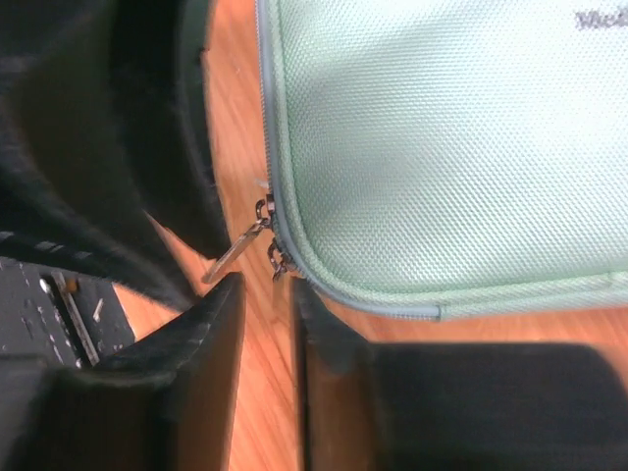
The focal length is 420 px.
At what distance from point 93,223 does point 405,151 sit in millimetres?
101

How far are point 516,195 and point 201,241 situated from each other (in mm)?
109

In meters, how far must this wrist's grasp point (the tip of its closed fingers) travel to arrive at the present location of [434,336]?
0.12

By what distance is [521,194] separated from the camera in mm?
143

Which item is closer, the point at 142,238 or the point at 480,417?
the point at 480,417

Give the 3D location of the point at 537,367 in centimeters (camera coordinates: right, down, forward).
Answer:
(1.8, 1.0, 3.4)

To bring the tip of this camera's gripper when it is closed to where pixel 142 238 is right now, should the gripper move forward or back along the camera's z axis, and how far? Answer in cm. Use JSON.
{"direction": "back", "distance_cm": 4.5}

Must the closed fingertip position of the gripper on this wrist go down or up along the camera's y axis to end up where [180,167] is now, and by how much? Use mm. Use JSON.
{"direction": "up", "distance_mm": 37}

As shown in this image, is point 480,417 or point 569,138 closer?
point 480,417

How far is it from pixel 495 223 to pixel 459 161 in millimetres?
23

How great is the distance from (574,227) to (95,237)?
143 mm

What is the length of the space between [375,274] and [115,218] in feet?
0.28

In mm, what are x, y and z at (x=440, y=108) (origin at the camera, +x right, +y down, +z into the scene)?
(43, -44, 148)

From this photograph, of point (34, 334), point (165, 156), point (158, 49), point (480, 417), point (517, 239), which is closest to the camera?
point (480, 417)

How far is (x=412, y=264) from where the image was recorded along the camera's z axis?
14.1 cm

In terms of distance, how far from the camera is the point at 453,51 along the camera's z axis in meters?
0.15

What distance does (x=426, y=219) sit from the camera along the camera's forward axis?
0.14 metres

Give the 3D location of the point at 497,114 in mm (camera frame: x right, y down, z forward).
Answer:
(63, -42, 148)

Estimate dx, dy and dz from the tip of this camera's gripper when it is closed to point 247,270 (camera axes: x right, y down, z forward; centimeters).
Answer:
(-2.0, 0.2, 8.3)

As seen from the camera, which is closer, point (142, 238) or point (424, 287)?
point (142, 238)

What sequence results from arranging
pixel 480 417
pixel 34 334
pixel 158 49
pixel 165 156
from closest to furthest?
pixel 480 417, pixel 158 49, pixel 165 156, pixel 34 334

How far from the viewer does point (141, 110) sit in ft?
0.35

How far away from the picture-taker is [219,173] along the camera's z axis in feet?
0.77

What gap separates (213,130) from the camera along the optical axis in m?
0.24

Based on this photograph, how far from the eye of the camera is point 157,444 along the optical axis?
0.212 feet

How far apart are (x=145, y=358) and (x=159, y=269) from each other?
0.05m

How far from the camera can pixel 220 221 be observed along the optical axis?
0.14m
